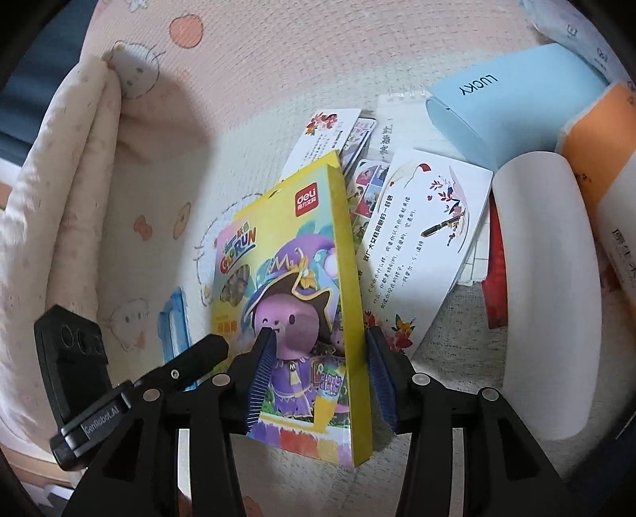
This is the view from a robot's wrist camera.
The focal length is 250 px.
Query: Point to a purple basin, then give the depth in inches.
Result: No purple basin visible.
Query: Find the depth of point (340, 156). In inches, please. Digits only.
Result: 6.0
